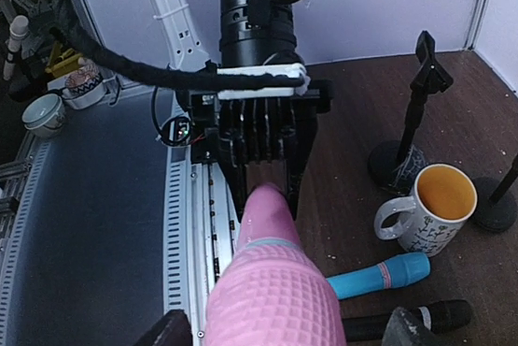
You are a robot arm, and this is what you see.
(1) Which side of the frame, left or right, would you cut away to lose the white patterned mug while keeping the pink microphone at (273, 332)?
Solution: right
(2) To focus on the white patterned mug instead of the pink microphone at (273, 332), should a photographer set the lens nearer or farther?
Solution: farther
(3) If the pink microphone at (273, 332) and the white patterned mug were both pushed leftward across the camera's view, which of the white patterned mug or the pink microphone at (273, 332) would be in the lead?
Solution: the pink microphone
(4) If someone denied that the pink microphone at (273, 332) is nearer the camera than the white patterned mug, would they be right or wrong?
Solution: wrong
